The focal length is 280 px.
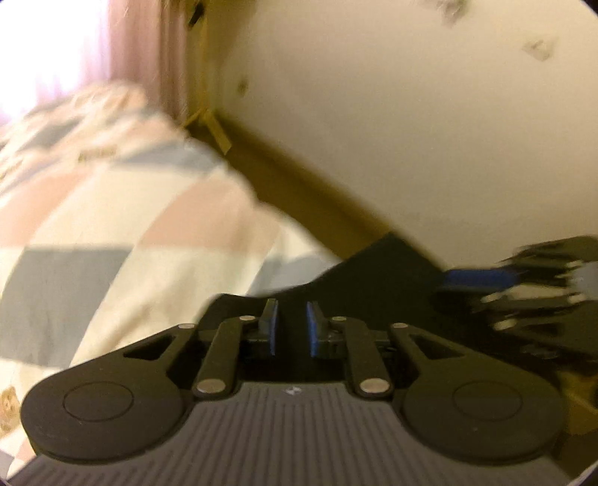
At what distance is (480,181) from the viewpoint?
859 mm

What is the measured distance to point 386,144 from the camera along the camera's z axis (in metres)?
1.088

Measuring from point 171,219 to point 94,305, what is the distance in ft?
0.404

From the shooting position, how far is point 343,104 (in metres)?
1.138

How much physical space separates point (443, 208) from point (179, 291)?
1075mm

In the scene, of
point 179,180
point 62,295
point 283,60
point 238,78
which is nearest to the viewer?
point 62,295

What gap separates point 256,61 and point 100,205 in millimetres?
1476

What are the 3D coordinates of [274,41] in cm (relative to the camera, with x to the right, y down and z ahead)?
(-12.1, -106.0, 119.8)

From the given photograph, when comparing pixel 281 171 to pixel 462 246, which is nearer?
pixel 462 246

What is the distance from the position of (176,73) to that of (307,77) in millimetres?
789

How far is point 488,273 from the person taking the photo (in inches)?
7.39

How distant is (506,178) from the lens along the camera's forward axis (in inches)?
30.38

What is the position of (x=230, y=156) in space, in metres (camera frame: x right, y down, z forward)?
(-0.387, -0.483, 1.525)

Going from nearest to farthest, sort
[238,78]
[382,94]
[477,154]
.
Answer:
[477,154] < [382,94] < [238,78]

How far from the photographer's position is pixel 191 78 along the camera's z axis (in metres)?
1.412

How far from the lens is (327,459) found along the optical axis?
0.128ft

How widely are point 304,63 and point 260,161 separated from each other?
0.607 meters

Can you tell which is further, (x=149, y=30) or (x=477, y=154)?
(x=149, y=30)

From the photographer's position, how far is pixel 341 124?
1.198 meters

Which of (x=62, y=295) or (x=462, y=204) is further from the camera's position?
(x=462, y=204)

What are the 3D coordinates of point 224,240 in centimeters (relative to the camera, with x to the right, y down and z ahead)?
(-7.6, 0.1, 28.5)

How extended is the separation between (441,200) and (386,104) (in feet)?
1.486

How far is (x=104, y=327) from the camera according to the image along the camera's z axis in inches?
7.93
